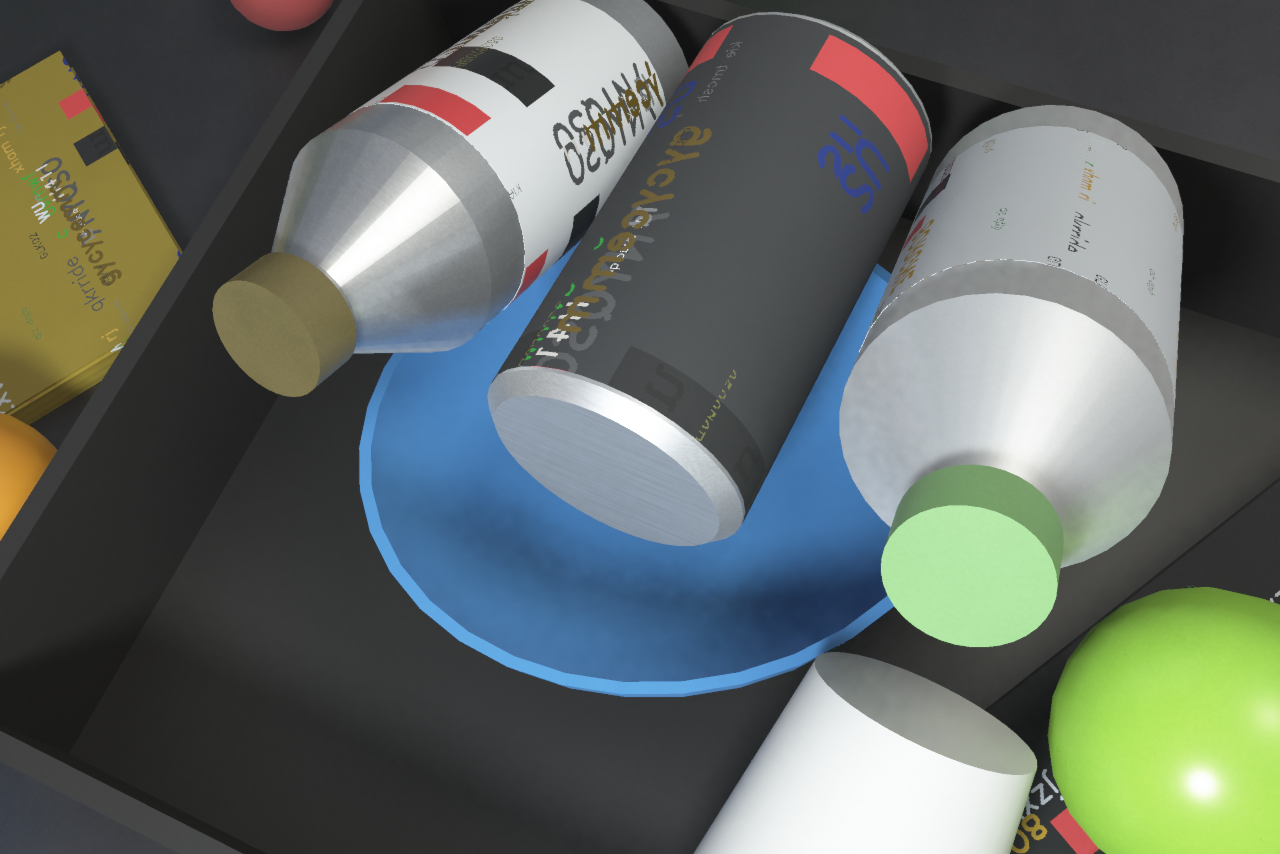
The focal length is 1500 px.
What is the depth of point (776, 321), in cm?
33.4
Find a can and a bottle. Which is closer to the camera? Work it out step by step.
Can: at (715, 280), depth: about 32.9 cm
Bottle: at (1019, 370), depth: about 27.1 cm
Comparison: 27.1 < 32.9
Closer: bottle
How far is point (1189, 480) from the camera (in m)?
0.42
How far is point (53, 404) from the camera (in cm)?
47.4
